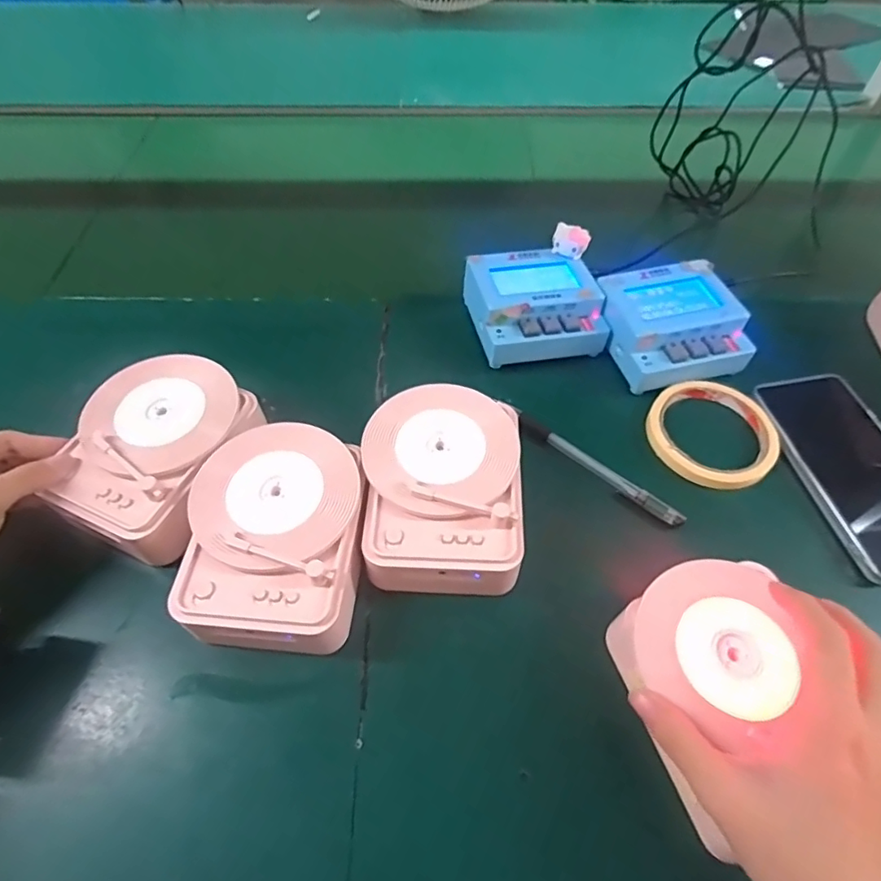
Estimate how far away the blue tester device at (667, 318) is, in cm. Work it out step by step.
Endpoints: (608, 345), (749, 313)
True span ≈ 12.3 cm
Span in the image = √((749 - 608)² + (345 - 313)²) = 145 px
Focal length ≈ 550 px
Depth = focal length × true span / span in the image = 550 × 12.3 / 145 = 46.7 cm
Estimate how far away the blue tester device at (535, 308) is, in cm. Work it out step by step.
Endpoints: (463, 300), (604, 300)
True span ≈ 12.2 cm
Span in the image = 604 - 463 = 141 px
Depth = focal length × true span / span in the image = 550 × 12.2 / 141 = 47.6 cm
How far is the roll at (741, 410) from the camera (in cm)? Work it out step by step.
Endpoints: (645, 436), (779, 436)
True span ≈ 10.3 cm
Span in the image = 779 - 645 = 134 px
Depth = focal length × true span / span in the image = 550 × 10.3 / 134 = 42.3 cm
